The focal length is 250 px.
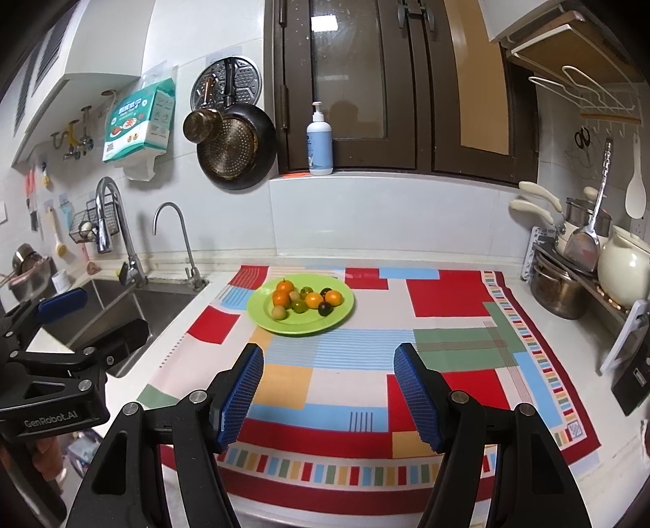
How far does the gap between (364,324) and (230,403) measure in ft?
1.309

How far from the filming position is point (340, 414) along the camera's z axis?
291mm

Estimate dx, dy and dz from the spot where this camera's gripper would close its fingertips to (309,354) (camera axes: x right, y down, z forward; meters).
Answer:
(-0.032, 0.085, 0.265)

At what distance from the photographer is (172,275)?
0.692 meters

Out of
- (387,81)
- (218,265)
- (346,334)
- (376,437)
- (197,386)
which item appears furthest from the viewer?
(218,265)

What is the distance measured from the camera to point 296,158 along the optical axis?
0.596 meters

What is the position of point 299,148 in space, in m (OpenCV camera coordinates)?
(-0.076, -0.340, 0.582)

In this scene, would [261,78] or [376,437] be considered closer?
[376,437]

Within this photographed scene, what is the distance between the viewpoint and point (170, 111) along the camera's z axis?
1.542 feet

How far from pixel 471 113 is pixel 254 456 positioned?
2.725 ft

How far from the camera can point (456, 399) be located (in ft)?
0.227

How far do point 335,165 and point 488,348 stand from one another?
21.36 inches

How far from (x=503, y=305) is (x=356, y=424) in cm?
43.8

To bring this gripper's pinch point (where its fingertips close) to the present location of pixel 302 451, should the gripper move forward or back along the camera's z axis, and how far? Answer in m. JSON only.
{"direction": "forward", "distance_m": 0.115}

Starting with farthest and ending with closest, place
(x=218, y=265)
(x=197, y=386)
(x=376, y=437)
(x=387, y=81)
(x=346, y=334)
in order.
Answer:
(x=218, y=265)
(x=387, y=81)
(x=346, y=334)
(x=197, y=386)
(x=376, y=437)

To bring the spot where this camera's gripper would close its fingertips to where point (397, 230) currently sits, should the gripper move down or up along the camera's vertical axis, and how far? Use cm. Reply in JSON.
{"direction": "up", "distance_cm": 15.5}

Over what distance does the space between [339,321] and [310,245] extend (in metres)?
0.248

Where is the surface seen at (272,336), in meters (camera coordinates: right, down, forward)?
(-0.101, 0.103, 0.434)

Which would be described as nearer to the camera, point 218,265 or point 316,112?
point 316,112

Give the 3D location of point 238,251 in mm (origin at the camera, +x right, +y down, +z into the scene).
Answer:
(-254, -80, 674)

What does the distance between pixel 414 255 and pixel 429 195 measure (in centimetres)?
15.6

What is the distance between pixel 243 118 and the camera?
45.7 cm

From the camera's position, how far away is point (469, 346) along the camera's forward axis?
0.378 m

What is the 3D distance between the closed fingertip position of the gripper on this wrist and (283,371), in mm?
264

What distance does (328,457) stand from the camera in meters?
0.235

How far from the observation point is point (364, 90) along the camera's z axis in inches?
19.82
